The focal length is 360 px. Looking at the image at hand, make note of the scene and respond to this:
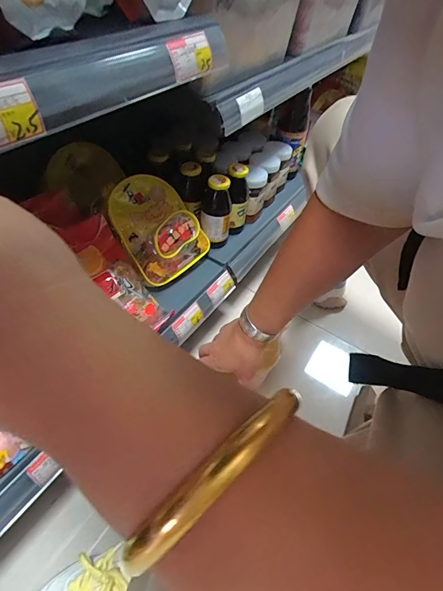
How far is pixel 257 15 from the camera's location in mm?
560

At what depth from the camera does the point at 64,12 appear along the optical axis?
0.32 meters

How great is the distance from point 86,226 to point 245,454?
0.55 metres

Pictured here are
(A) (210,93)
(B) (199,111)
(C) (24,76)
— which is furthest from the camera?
(B) (199,111)

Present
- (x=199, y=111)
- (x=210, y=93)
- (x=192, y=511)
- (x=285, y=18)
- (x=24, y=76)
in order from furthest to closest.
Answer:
(x=199, y=111) > (x=285, y=18) > (x=210, y=93) > (x=24, y=76) > (x=192, y=511)

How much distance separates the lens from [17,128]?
270 mm

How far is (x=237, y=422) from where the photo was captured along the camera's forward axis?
9.2cm

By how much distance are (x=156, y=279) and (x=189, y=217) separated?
13.1 centimetres

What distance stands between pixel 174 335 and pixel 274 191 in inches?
18.51

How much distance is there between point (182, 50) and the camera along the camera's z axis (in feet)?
1.31

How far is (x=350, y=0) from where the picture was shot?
0.80m

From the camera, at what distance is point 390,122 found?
25.7 cm

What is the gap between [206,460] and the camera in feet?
0.28

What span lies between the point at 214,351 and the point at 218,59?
15.37 inches

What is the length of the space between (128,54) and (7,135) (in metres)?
0.15

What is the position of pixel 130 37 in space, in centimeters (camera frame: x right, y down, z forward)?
(-8.4, -23.7, 32.9)

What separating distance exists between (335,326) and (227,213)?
45.4cm

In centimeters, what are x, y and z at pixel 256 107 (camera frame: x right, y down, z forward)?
(6.0, -31.9, 60.7)

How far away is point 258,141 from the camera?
0.88m

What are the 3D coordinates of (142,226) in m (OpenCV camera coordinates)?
(-0.139, -0.121, 0.628)

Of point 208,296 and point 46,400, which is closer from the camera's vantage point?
point 46,400

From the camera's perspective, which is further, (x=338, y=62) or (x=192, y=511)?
(x=338, y=62)

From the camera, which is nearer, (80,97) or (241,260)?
(80,97)
